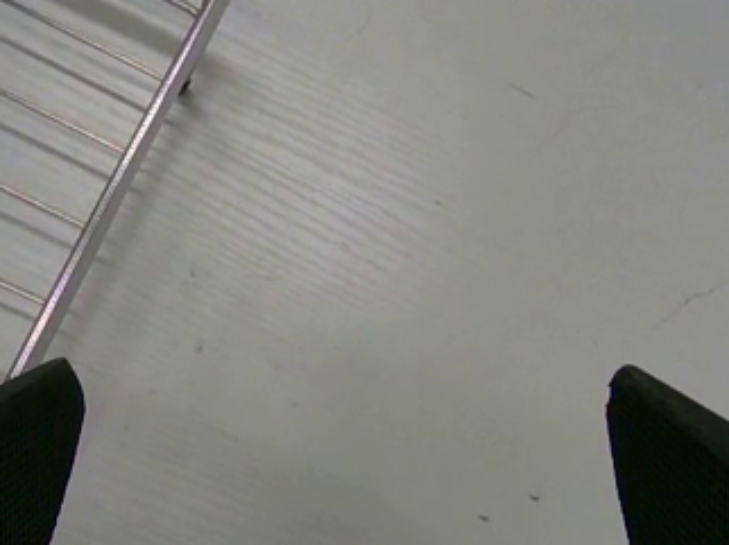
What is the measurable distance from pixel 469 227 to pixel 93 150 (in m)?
0.149

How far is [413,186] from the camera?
0.357 meters

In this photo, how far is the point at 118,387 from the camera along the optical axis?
1.085ft

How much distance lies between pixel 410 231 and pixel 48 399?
23.2cm

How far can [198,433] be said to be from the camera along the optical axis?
33.3cm

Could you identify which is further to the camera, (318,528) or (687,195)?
(687,195)

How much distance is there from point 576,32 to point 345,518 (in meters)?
0.222

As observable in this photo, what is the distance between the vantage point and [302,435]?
13.32 inches

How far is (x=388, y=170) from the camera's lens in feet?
1.168

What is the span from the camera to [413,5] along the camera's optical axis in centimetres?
36.6

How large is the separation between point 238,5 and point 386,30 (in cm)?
6.0

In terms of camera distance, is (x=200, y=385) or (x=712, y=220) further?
(x=712, y=220)

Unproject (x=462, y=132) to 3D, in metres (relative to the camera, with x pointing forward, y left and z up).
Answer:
(0.363, -0.040, 0.057)

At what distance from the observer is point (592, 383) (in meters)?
0.358

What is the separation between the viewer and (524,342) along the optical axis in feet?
1.166

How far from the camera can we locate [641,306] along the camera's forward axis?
1.196ft

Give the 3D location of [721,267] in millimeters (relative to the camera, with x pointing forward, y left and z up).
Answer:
(372, -151, 2)

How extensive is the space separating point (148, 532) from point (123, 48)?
18.5cm

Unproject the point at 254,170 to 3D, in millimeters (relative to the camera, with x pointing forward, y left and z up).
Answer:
(348, 43, 40)

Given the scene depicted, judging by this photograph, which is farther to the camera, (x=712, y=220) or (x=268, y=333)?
(x=712, y=220)

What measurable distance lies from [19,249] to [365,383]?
0.458 feet
